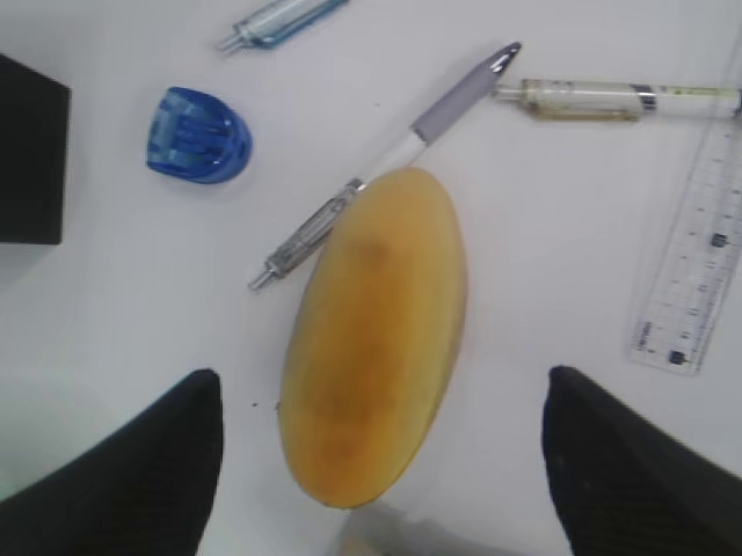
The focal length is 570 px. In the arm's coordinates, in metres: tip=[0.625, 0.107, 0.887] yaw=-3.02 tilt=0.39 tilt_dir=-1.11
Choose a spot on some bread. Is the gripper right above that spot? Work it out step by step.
Bread: at (371, 336)
Where the gripper would land: (405, 357)
Error right in the image ~ -0.010 m
Error up in the image ~ 0.007 m
Image right, in the arm's axes = (cos(yaw), sin(yaw)) = (cos(-3.02), sin(-3.02)) = (-0.993, -0.121)
Image up, in the arm's axes = (-sin(yaw), cos(yaw)) = (0.121, -0.993)
Move = error right * image right + error up * image up = -0.010 * (-0.993, -0.121) + 0.007 * (0.121, -0.993) = (0.011, -0.006) m
New position = tip + move = (0.625, 0.107) + (0.011, -0.006) = (0.636, 0.101) m
Distance to move = sqrt(0.011**2 + (-0.006)**2) = 0.013 m
Lined up (within 0.02 m)? 0.013 < 0.02, so yes
